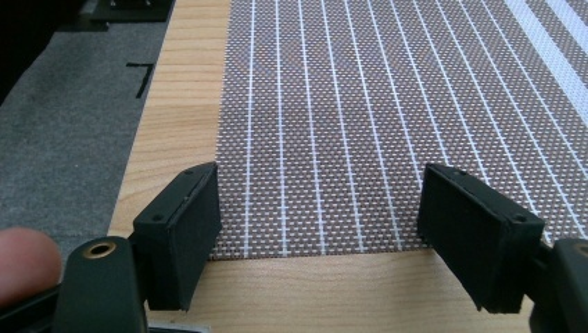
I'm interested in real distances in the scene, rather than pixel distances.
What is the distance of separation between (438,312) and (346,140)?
0.223 feet

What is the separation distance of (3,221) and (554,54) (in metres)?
1.105

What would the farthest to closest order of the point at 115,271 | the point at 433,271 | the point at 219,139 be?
the point at 219,139, the point at 433,271, the point at 115,271

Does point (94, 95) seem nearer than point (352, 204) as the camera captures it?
No

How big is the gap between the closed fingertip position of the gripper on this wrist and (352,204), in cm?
1.4

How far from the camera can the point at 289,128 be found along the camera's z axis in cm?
12.7

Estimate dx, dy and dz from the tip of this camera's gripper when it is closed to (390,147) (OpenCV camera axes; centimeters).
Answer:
(2.9, -1.5, 0.8)

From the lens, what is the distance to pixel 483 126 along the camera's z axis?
12.6 cm

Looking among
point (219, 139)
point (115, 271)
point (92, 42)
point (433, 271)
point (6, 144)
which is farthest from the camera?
point (92, 42)

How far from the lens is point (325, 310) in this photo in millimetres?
93

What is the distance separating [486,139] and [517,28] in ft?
0.260

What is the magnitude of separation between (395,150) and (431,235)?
40mm

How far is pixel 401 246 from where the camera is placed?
4.03 inches

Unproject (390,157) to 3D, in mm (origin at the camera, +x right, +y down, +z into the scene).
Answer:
(38, -4, 119)

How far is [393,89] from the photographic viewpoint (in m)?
0.136

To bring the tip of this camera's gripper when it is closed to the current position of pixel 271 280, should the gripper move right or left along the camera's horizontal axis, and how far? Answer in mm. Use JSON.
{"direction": "left", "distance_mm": 17}

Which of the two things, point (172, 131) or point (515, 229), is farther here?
point (172, 131)

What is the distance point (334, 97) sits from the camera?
13.4 centimetres

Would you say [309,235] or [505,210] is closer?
[505,210]

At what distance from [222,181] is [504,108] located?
0.124m

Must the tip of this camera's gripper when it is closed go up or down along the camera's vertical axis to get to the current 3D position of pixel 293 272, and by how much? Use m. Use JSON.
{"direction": "down", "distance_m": 0.027}

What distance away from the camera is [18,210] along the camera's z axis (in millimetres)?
793

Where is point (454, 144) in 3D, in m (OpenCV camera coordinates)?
(0.065, -0.009, 0.122)

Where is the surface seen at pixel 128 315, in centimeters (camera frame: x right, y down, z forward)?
(-2.6, 2.4, 4.8)

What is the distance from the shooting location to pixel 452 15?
6.35 inches

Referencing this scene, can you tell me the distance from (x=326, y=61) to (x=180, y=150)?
0.260 feet

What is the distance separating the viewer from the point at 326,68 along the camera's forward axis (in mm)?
143
